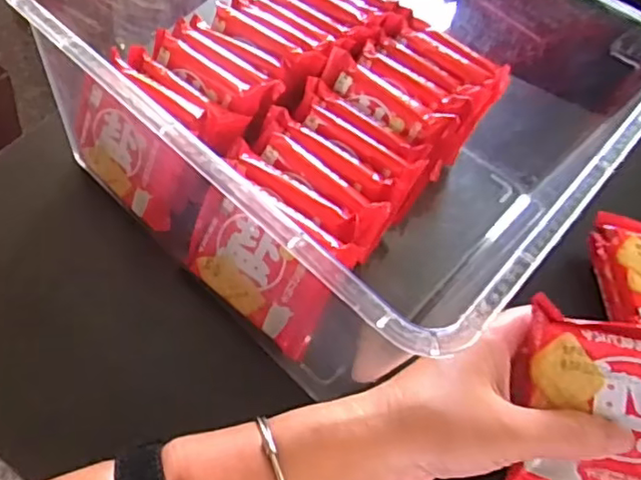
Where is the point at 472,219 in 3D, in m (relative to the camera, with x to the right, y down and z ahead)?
(0.105, -0.019, 0.459)

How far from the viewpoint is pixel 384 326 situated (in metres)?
0.228

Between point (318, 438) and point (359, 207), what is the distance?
5.25 inches

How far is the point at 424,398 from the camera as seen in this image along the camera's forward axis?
0.945 feet

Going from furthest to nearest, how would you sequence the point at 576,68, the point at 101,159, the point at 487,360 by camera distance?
the point at 576,68, the point at 101,159, the point at 487,360

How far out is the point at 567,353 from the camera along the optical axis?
0.308 m

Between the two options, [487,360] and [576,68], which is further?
[576,68]

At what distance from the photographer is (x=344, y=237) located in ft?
1.134

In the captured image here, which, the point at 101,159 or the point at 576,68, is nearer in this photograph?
the point at 101,159

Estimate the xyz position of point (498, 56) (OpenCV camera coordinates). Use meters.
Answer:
(0.129, -0.140, 0.464)

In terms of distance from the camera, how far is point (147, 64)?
382 mm

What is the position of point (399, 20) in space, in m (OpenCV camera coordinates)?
(0.059, -0.170, 0.459)

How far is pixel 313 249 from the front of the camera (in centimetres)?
23.9

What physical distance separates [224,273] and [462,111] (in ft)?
0.656

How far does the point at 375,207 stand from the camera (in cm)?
36.1

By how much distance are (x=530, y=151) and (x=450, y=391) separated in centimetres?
28.2

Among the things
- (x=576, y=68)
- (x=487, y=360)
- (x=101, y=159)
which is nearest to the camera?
(x=487, y=360)

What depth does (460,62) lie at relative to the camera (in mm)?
445

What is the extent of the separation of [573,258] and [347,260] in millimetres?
231

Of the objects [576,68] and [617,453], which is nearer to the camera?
[617,453]

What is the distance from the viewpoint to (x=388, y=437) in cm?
28.3

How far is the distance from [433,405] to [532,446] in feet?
0.136

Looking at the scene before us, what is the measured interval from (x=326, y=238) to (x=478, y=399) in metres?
0.105
